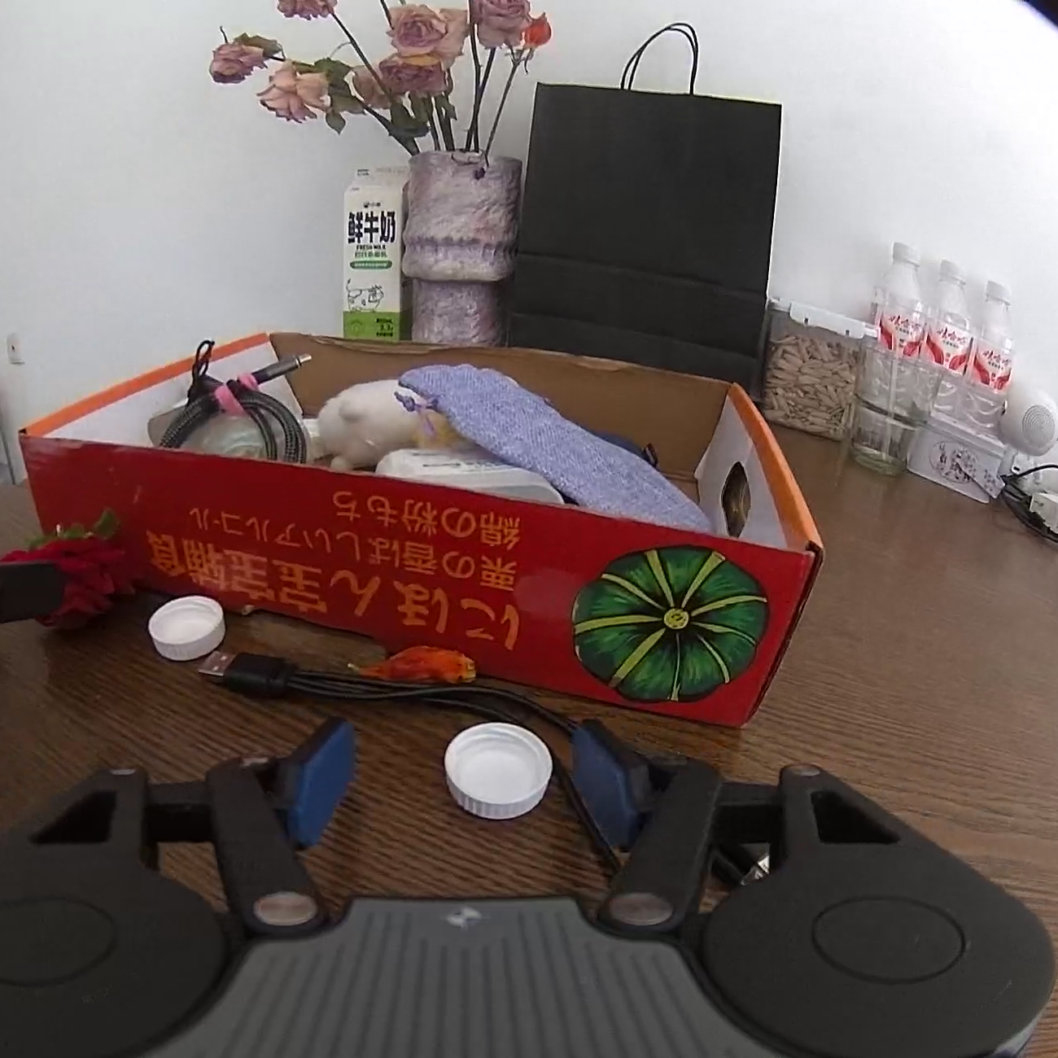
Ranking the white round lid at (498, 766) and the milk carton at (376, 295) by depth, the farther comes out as the milk carton.
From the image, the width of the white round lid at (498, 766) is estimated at 3.0 centimeters.
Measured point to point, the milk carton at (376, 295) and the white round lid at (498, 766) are 63.8 centimeters apart.
